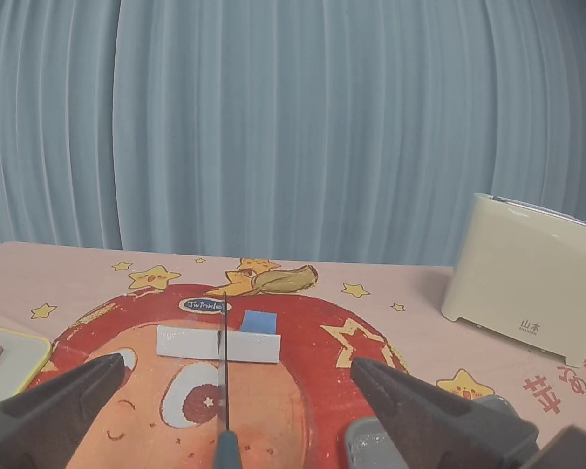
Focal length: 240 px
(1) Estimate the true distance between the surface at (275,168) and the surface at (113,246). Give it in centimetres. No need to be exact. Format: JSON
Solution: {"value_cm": 78}
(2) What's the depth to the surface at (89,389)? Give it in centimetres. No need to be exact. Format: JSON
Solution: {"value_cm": 5}
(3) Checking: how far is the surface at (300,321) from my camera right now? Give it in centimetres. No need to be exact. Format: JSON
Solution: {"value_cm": 28}
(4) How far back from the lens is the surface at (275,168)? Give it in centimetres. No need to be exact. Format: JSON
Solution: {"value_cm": 85}
